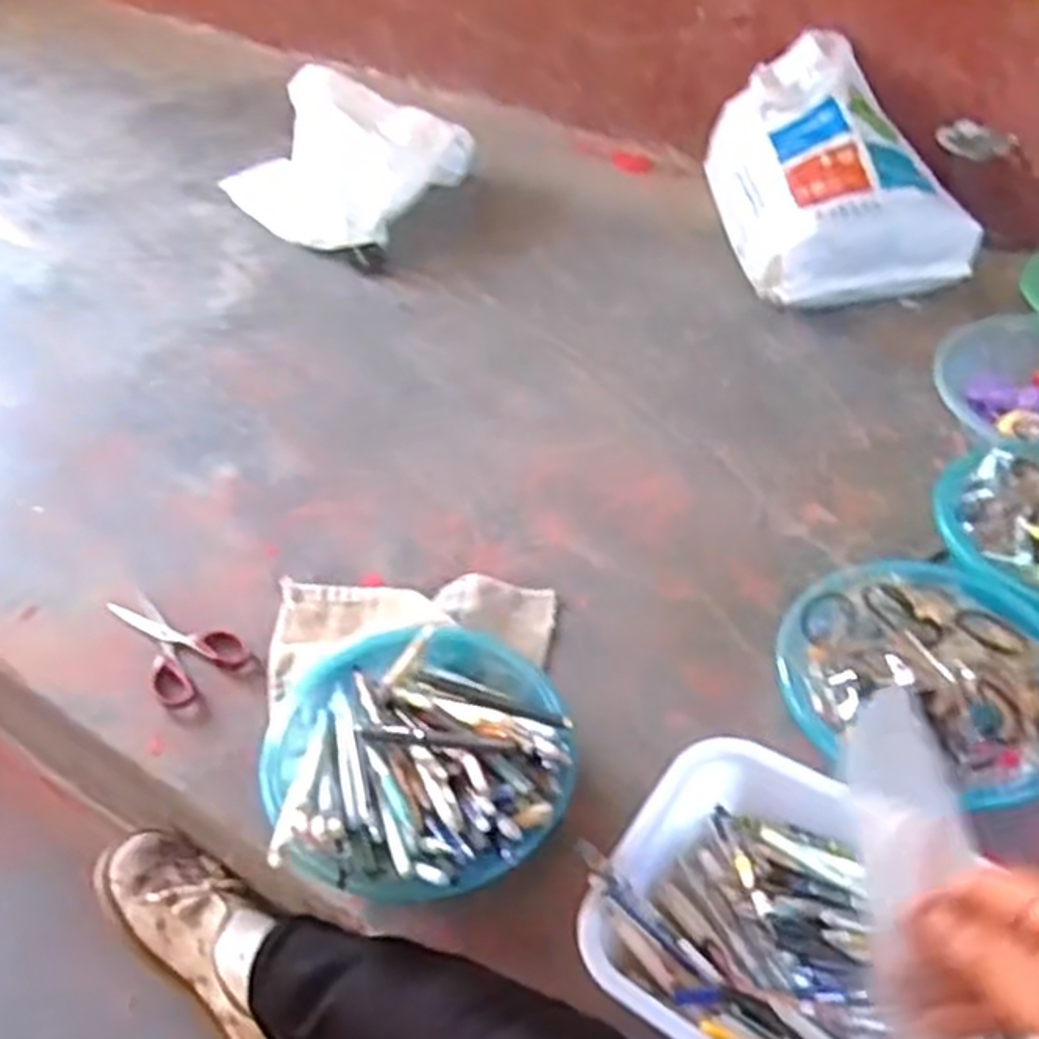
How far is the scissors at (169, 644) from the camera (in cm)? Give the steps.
Edges: (139, 595), (198, 700)
Real size across the line of sight ≈ 10.6 cm
Size in the image = √((198 - 139)² + (700 - 595)²) = 120 px
Focal length ≈ 1040 px
Depth = focal length · real size / size in the image = 1040 · 10.6 / 120 = 91.9 cm
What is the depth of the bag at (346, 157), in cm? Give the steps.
Edges: (297, 70), (460, 182)
Real size across the line of sight ≈ 27.7 cm
Size in the image = √((460 - 297)² + (182 - 70)²) = 198 px
Depth = focal length · real size / size in the image = 1040 · 27.7 / 198 = 145.5 cm
